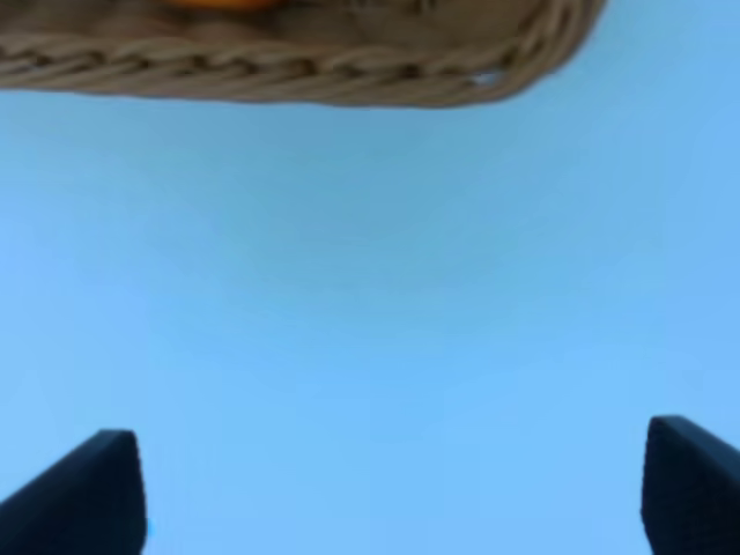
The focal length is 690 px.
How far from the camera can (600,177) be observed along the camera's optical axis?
0.800 feet

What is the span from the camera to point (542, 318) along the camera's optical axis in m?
0.249

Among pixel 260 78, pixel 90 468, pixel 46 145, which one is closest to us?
pixel 90 468

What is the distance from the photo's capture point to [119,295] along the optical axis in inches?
9.65

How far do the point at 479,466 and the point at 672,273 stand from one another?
0.097m

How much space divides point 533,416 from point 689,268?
76 millimetres

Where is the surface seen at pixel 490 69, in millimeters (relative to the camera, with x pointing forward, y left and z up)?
(173, -30, 53)

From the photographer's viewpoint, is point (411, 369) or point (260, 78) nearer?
point (260, 78)

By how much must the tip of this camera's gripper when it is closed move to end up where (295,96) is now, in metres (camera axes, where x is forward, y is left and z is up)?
(0.053, 0.023, 0.077)

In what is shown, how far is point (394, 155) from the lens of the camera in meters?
0.241

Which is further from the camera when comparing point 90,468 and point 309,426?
point 309,426

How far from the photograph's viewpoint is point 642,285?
24.9cm

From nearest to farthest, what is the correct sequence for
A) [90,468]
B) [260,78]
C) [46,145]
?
[90,468]
[260,78]
[46,145]

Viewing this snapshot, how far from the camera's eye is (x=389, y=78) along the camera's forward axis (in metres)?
0.174

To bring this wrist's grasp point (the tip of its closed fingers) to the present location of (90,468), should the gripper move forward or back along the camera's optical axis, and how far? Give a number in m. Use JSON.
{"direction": "back", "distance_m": 0.019}

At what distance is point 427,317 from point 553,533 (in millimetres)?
94

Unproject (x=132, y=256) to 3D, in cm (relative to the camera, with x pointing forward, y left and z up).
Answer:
(24.4, 8.2, 0.9)

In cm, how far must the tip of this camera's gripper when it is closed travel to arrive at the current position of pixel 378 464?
13.9

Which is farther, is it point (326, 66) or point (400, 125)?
point (400, 125)

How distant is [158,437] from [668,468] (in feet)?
0.620

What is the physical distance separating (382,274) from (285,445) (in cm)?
7.2

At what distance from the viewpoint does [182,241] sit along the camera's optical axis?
243mm

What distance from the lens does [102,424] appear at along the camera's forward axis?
0.251 metres

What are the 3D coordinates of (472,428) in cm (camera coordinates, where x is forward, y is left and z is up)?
(25.4, -3.8, -5.3)

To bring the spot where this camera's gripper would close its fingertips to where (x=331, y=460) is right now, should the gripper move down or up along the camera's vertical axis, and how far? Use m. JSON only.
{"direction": "down", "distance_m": 0.034}

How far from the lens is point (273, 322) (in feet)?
0.812
